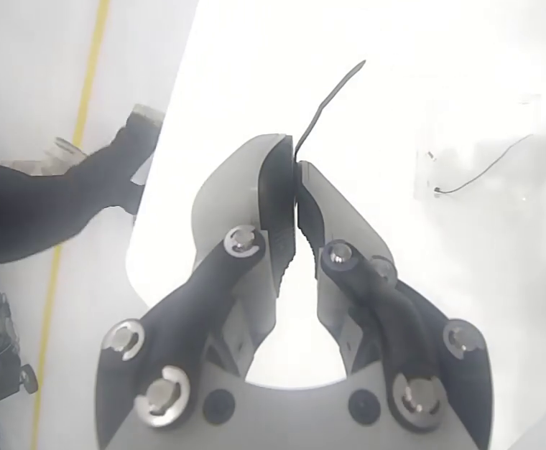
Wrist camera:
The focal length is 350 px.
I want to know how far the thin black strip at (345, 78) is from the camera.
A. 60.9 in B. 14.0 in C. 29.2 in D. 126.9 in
B
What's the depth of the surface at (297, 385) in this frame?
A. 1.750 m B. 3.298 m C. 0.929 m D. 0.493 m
D
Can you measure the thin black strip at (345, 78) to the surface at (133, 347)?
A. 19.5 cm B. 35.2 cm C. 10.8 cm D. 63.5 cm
B
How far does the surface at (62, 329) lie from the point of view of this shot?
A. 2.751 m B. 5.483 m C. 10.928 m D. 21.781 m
A
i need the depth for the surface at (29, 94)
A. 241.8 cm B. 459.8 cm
A
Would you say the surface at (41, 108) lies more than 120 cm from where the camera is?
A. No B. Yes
B
